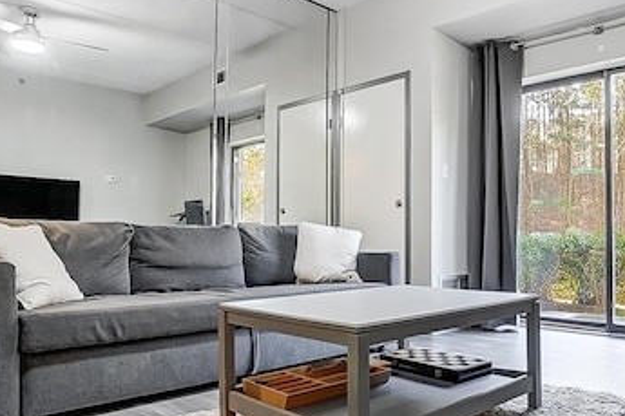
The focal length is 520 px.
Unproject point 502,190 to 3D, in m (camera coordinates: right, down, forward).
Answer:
(1.62, -0.14, 4.23)

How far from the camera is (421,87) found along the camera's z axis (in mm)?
4296

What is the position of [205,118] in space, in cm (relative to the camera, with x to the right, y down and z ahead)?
(-84, -73, 458)

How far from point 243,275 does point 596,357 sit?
234 cm

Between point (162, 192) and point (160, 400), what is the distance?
7.28ft

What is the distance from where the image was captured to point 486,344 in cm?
346

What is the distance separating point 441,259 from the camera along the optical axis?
4.19 meters

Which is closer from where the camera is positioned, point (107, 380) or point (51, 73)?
point (107, 380)

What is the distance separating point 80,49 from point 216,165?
126cm

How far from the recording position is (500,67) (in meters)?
4.29

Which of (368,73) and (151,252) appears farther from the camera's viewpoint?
(368,73)

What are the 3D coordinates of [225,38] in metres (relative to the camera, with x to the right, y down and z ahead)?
(-0.68, -1.40, 4.66)

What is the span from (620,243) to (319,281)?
234 centimetres

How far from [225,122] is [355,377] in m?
3.60

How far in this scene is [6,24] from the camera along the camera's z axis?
3851mm

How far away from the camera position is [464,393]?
1.76 metres

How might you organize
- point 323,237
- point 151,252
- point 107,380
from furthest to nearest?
1. point 323,237
2. point 151,252
3. point 107,380

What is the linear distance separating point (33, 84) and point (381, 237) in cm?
274

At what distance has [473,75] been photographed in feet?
14.9

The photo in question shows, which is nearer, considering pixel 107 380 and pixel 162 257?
pixel 107 380

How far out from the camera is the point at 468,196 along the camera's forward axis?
174 inches

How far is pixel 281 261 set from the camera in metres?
3.81

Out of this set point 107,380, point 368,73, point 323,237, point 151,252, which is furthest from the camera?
point 368,73
